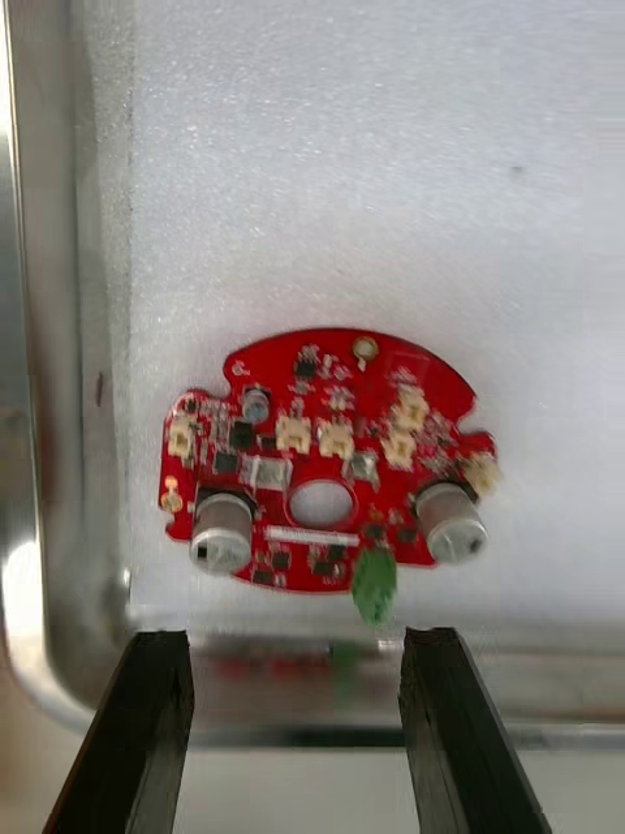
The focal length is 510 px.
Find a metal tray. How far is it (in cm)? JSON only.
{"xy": [83, 545], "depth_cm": 13.9}
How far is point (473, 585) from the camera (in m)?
0.17
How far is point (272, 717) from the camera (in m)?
0.15
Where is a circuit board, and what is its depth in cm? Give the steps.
Location: (383, 421)
Edges: (162, 460), (494, 460)
Apparent size = 494 - 162 = 332 px
Real size ≈ 9.1 cm
Depth = focal length · real size / apparent size = 510 · 9.1 / 332 = 14.0 cm
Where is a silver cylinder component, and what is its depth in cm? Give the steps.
Location: (449, 525)
Edges: (431, 487), (467, 559)
Apparent size = √((467 - 431)² + (559 - 487)²) = 80 px
Real size ≈ 2.1 cm
Depth = focal length · real size / apparent size = 510 · 2.1 / 80 = 13.4 cm
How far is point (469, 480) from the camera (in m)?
0.14
